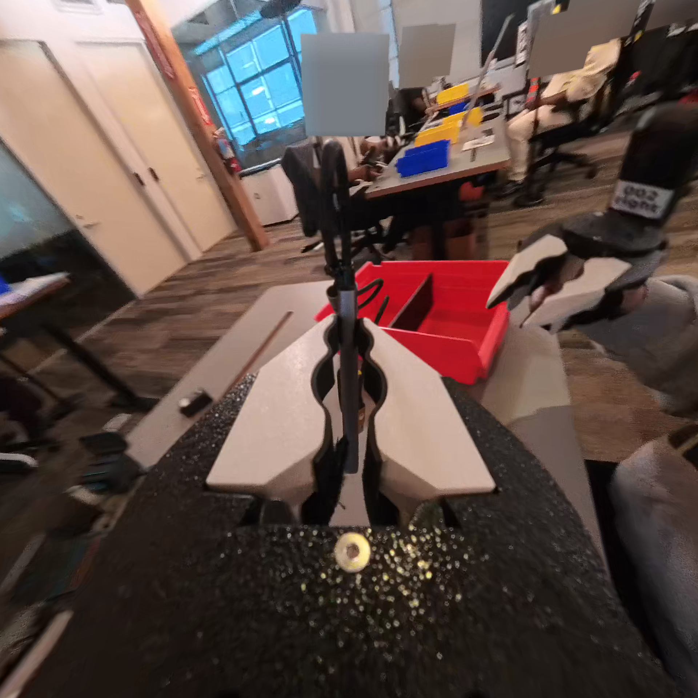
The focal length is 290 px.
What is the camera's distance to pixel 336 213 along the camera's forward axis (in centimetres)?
10.9

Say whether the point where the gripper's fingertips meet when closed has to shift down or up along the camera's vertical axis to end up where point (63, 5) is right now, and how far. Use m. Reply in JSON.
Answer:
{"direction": "up", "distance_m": 3.499}

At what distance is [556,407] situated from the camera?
1.272 feet

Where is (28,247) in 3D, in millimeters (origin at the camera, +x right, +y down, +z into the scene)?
(-3115, -988, 2846)

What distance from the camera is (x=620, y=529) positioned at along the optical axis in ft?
1.177

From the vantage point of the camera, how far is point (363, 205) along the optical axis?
200.6cm

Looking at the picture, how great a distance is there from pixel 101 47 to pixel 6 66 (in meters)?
1.083

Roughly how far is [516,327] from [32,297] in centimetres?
175.7

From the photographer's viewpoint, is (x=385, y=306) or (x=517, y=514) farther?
(x=385, y=306)

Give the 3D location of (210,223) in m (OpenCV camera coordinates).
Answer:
(-2.179, -1.968, 4.601)

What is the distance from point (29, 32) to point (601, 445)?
213.28 inches

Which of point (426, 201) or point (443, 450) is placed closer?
point (443, 450)

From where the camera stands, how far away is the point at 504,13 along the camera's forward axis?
3498 mm

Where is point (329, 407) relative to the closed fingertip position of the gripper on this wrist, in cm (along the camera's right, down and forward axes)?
(-3.3, 11.5, 34.9)

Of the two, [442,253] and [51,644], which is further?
[442,253]

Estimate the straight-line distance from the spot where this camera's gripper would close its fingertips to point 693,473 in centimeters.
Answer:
36.0

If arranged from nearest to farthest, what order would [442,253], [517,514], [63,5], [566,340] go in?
[517,514] < [566,340] < [442,253] < [63,5]

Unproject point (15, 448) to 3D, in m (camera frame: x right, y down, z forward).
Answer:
(-1.990, 0.591, 1.747)

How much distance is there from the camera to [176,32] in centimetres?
388.0

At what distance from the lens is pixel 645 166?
228 millimetres

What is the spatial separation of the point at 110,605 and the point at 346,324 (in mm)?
107

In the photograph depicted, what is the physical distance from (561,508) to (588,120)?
352.1cm

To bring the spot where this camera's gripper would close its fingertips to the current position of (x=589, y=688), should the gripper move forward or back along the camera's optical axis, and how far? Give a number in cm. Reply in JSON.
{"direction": "back", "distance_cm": 11.5}

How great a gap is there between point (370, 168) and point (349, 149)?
21.2cm

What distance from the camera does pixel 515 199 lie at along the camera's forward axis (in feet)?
8.615

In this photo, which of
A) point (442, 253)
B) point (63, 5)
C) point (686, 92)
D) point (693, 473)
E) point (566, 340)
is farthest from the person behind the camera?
point (63, 5)

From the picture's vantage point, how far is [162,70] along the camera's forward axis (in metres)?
2.755
